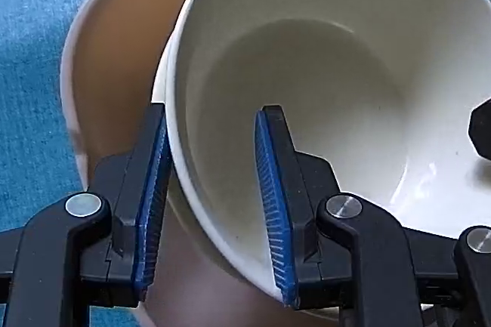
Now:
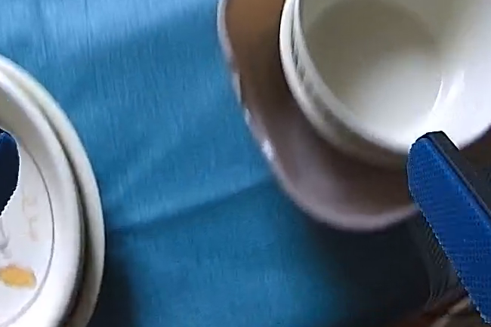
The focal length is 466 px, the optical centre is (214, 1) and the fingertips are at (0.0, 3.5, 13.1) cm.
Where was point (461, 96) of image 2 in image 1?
[434, 176]
